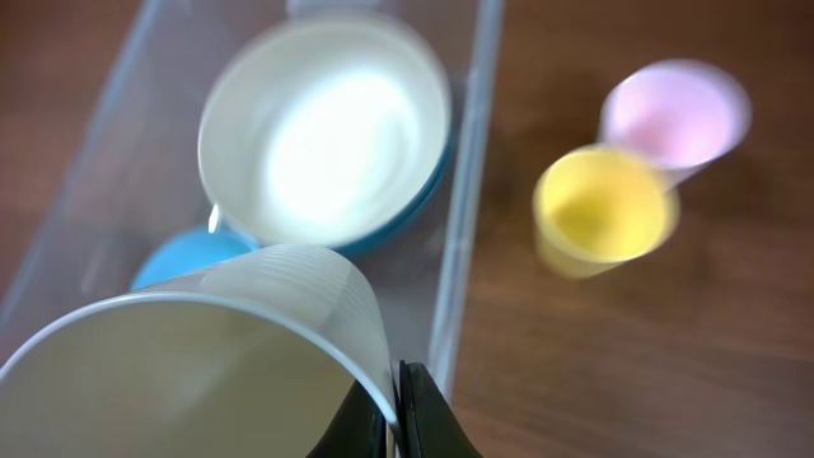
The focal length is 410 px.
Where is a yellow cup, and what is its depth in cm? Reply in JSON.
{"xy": [606, 202], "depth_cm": 30.5}
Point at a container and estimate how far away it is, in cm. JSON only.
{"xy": [131, 201], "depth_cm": 43.5}
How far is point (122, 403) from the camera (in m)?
0.11
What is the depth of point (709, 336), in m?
0.29
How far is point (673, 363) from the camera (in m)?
0.29
